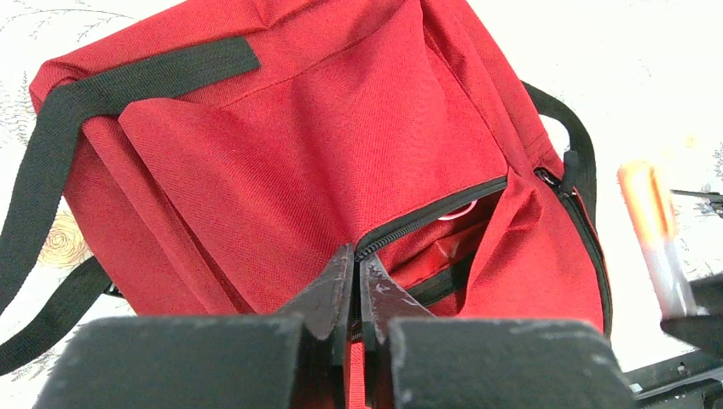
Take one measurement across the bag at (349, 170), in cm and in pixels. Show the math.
True span ≈ 46.0 cm
Opposite edges: (13, 191), (593, 155)
Span in pixels = √((593 − 13)² + (191 − 155)²) = 581 px
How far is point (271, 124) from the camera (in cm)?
24.8
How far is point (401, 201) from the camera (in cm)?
19.6
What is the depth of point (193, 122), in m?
0.221
